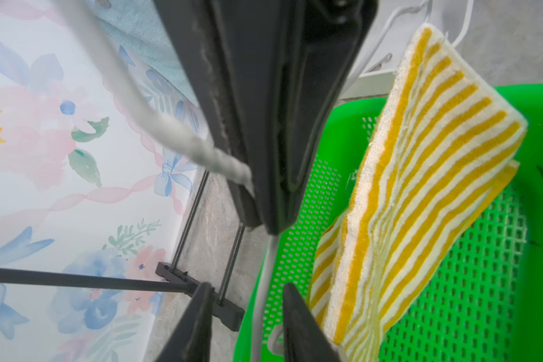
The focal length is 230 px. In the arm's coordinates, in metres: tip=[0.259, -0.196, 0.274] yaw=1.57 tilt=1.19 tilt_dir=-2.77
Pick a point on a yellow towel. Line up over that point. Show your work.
Yellow towel: pixel (438, 164)
Where the gripper would land: (261, 292)
Gap right in the image ≈ 0.080 m
Gap up in the image ≈ 0.084 m
Image right, in the arm's axes = (cos(yaw), sin(yaw)) = (cos(1.57), sin(1.57)) = (0.001, 1.000)
Image up, in the arm's axes = (-sin(yaw), cos(yaw)) = (-1.000, 0.001)
Move = gap right · image right + gap up · image up = 0.080 · (0.001, 1.000) + 0.084 · (-1.000, 0.001) = (-0.084, 0.080) m
Goal = tip + move = (0.259, -0.196) + (-0.084, 0.080) = (0.175, -0.116) m
Length of the move = √((-0.084)² + 0.080²) = 0.116 m
Lined up before the move (within 0.02 m)? 0.116 ≥ 0.02, so no
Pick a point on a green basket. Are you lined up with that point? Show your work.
Green basket: pixel (497, 307)
Where the gripper would land: (261, 292)
Gap right in the image ≈ 0.078 m
Gap up in the image ≈ -0.001 m
Image right, in the arm's axes = (cos(yaw), sin(yaw)) = (cos(1.57), sin(1.57)) = (0.001, 1.000)
Image up, in the arm's axes = (-sin(yaw), cos(yaw)) = (-1.000, 0.001)
Move = gap right · image right + gap up · image up = 0.078 · (0.001, 1.000) + (-0.001) · (-1.000, 0.001) = (0.001, 0.078) m
Goal = tip + move = (0.259, -0.196) + (0.001, 0.078) = (0.260, -0.118) m
Length of the move = √(0.001² + 0.078²) = 0.078 m
Lined up (within 0.02 m)? 0.078 ≥ 0.02, so no
